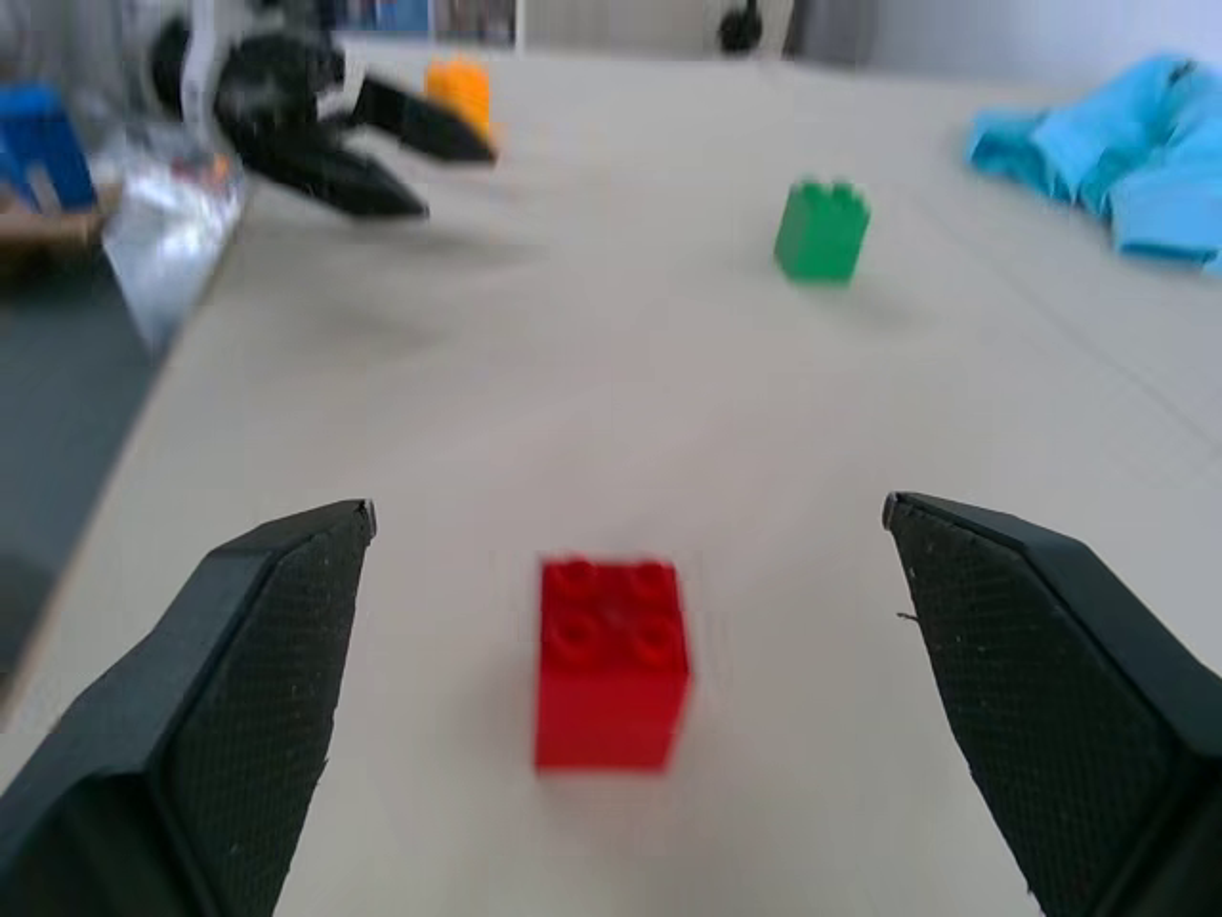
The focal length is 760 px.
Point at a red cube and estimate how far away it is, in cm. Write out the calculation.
Pixel: (613, 639)
Edge pixels: (611, 769), (616, 564)
Apparent span = √((616 - 611)² + (769 - 564)²) = 205 px
True span ≈ 4.6 cm
Distance from the camera = focal length · true span / apparent span = 760 · 4.6 / 205 = 17.1 cm
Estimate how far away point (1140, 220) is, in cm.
45.0
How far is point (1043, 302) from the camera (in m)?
0.385
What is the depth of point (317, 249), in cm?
34.9
